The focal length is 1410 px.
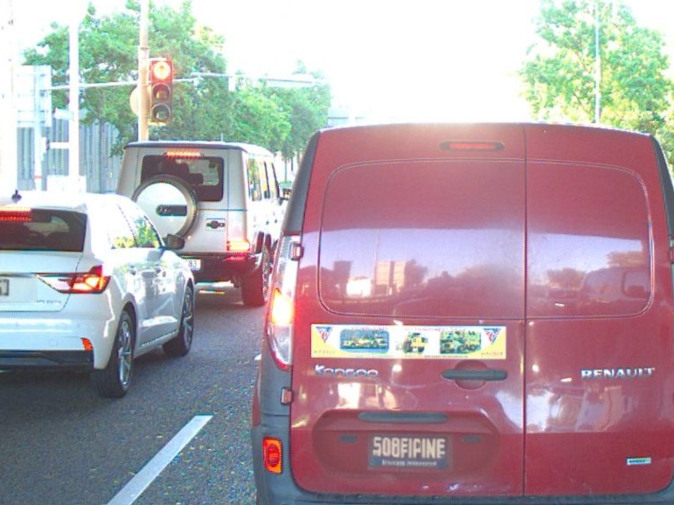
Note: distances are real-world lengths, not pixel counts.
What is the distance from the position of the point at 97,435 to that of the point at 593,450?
4.61 meters

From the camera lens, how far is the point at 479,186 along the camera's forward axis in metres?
5.06

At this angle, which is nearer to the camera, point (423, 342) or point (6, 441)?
point (423, 342)

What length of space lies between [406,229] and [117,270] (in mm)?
5507

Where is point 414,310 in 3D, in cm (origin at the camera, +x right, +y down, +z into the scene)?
(28, 20, 505)

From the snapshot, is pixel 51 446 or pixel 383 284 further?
pixel 51 446

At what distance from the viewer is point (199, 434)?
907 cm

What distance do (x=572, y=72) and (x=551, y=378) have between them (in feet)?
225

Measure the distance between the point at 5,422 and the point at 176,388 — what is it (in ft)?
5.54

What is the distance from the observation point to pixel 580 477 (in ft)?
16.6

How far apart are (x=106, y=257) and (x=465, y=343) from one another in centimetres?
565

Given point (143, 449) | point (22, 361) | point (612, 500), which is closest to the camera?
point (612, 500)

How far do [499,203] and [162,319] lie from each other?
6.90 metres

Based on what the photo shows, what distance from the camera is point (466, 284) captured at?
5050mm

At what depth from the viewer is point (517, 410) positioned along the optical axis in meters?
5.02

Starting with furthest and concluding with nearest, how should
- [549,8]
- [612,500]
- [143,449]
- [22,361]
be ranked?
[549,8] → [22,361] → [143,449] → [612,500]

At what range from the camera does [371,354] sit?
5097 mm

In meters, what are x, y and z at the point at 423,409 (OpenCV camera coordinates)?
(0.31, 0.54, 5.10)

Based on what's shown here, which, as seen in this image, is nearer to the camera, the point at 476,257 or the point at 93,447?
the point at 476,257

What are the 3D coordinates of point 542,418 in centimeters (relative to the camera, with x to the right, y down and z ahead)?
(73, 57, 502)

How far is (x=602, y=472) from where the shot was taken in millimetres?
5045

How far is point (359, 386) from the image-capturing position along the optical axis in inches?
200

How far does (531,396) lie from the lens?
5060 millimetres
